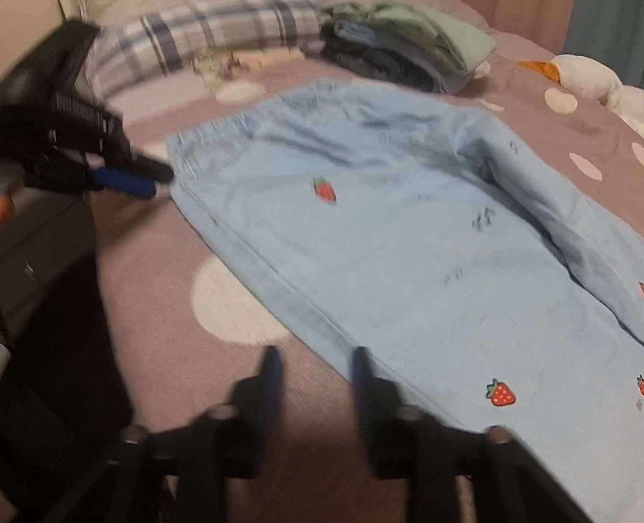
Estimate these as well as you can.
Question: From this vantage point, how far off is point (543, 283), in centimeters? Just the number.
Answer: 15.8

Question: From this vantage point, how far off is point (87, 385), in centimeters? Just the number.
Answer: 11.0

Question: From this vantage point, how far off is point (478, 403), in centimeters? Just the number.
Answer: 11.4

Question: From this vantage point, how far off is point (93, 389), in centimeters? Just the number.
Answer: 11.0

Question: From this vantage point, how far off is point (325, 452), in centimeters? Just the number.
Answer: 10.4

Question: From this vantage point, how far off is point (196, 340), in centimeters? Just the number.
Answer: 13.3

